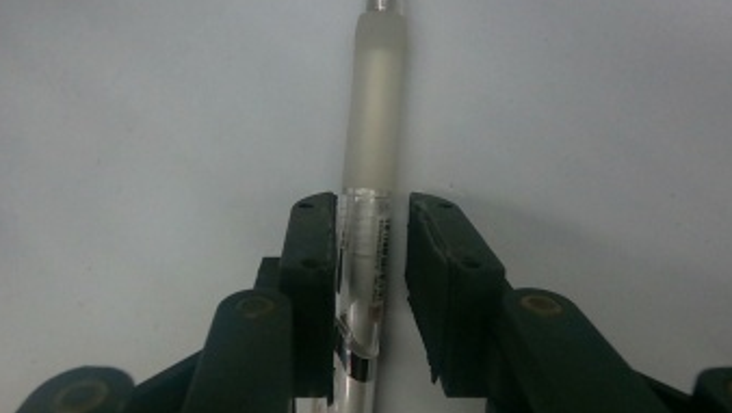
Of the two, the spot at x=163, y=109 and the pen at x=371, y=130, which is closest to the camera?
pen at x=371, y=130
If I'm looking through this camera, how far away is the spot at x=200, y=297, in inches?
5.1
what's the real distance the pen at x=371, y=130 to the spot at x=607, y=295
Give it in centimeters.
6.2
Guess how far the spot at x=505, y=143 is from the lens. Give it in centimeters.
10.9
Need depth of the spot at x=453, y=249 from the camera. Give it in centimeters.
7.7
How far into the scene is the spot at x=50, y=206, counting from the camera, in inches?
5.5
